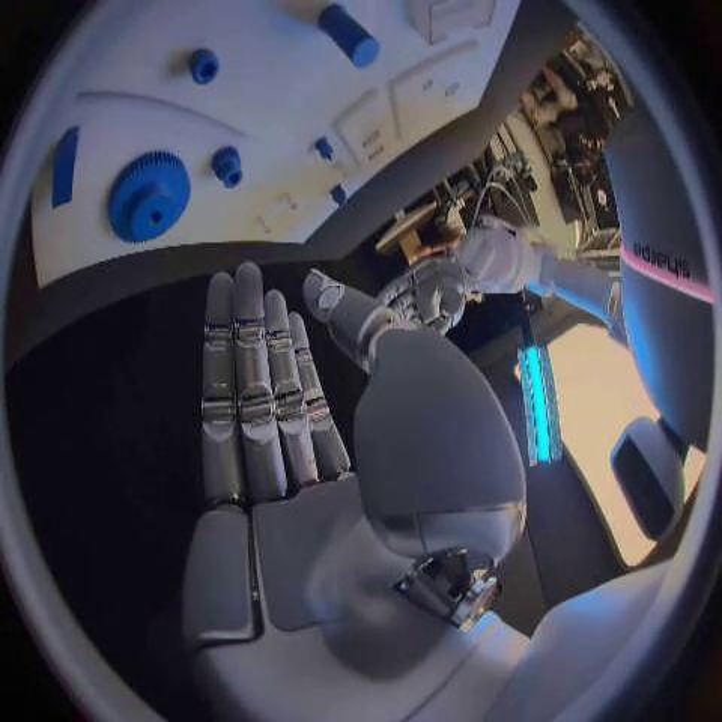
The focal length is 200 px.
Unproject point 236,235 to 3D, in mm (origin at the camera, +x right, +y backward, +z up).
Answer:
(-146, -207, 124)

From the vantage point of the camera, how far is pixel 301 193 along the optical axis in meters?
0.225

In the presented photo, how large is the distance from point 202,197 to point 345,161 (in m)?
0.179

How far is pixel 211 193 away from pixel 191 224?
0.108ft

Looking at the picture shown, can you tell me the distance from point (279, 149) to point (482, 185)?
78.8 cm

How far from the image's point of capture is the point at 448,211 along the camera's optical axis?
122.6 centimetres

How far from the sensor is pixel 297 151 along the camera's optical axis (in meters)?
0.155

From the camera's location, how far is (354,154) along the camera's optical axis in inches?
8.05

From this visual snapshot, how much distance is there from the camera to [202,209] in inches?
5.27

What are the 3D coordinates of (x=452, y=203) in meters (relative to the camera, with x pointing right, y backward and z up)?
(0.666, -1.146, 0.866)

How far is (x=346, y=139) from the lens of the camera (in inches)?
6.68

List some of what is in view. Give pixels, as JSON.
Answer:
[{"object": "gear", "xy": [148, 197]}]

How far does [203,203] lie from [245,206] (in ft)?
0.177

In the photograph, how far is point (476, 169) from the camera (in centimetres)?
56.0

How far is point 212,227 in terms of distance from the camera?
16.4 centimetres
